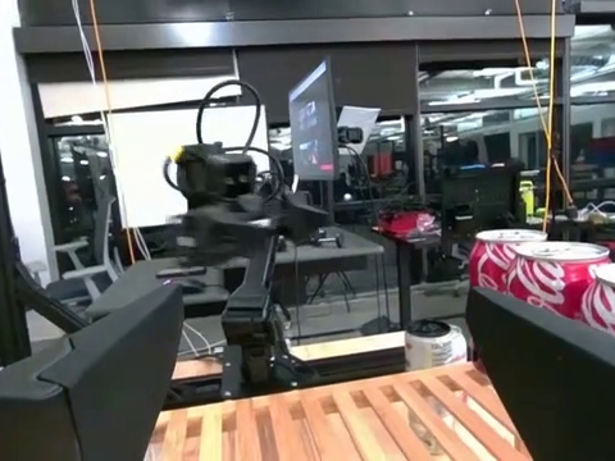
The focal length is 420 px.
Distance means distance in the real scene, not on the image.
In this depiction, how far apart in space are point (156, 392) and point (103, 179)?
3.821 metres

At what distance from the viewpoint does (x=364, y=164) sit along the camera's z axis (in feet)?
11.956

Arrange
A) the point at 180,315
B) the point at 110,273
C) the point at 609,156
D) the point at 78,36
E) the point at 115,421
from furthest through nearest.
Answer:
1. the point at 609,156
2. the point at 78,36
3. the point at 110,273
4. the point at 180,315
5. the point at 115,421

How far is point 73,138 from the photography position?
3522 mm

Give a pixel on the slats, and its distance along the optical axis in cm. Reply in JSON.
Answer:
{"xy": [352, 423], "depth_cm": 31.9}

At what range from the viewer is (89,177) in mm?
3536

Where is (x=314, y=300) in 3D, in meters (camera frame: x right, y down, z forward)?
(0.063, 0.641, 3.831)

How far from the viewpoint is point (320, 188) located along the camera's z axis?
5.601ft

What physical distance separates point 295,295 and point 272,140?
1351mm

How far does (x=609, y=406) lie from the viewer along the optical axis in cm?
6.7

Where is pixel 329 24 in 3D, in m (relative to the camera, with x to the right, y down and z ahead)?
(0.192, -1.780, 3.581)

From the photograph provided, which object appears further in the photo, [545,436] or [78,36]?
[78,36]

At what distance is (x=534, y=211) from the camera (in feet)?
8.708

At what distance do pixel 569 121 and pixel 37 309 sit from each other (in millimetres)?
4622

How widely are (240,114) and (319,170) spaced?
247.8cm

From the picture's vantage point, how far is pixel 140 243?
11.266 ft

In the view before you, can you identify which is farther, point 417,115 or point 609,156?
point 609,156

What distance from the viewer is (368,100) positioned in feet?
11.946
